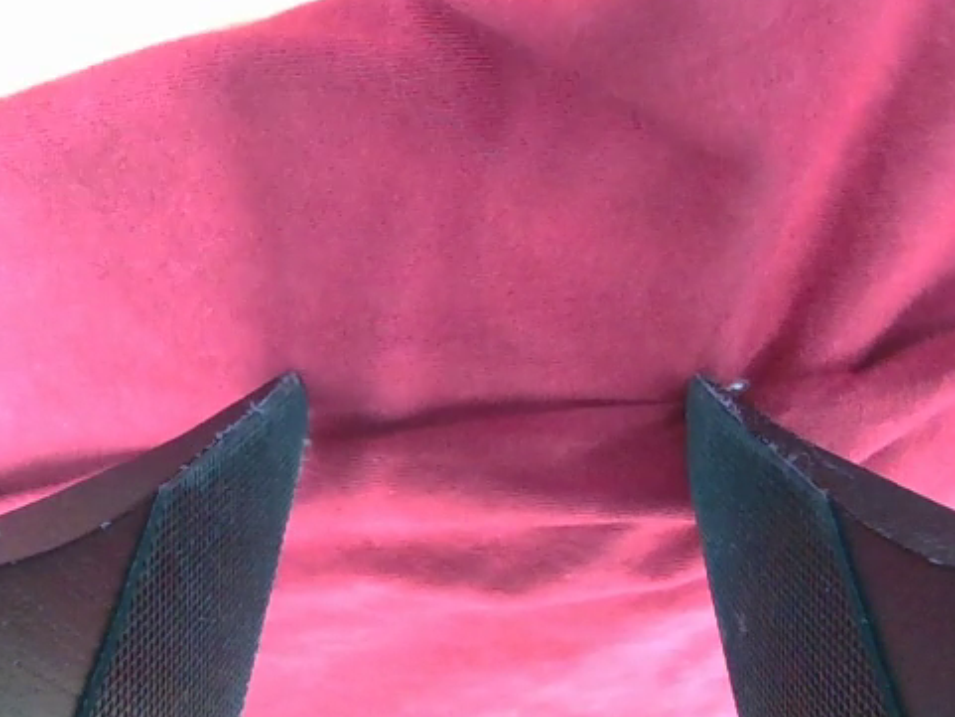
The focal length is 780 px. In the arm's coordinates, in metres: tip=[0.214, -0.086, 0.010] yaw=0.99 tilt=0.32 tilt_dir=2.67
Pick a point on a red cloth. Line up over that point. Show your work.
Red cloth: pixel (799, 157)
Spot straight below the gripper: (492, 398)
Offset right in the picture ~ 0.047 m
Offset up in the picture ~ 0.050 m
Picture right, in the arm's axes = (cos(yaw), sin(yaw)) = (cos(0.99), sin(0.99)) = (0.549, 0.836)
Picture up, in the arm's axes = (-sin(yaw), cos(yaw)) = (-0.836, 0.549)
Move = offset right * picture right + offset up * picture up = 0.047 * (0.549, 0.836) + 0.050 * (-0.836, 0.549) = (-0.016, 0.067) m
Target = tip + move = (0.214, -0.086) + (-0.016, 0.067) = (0.198, -0.019) m
Distance to move = sqrt((-0.016)**2 + 0.067**2) = 0.069 m
Lined up to begin with (within 0.02 m)? 0.069 >= 0.02, so no
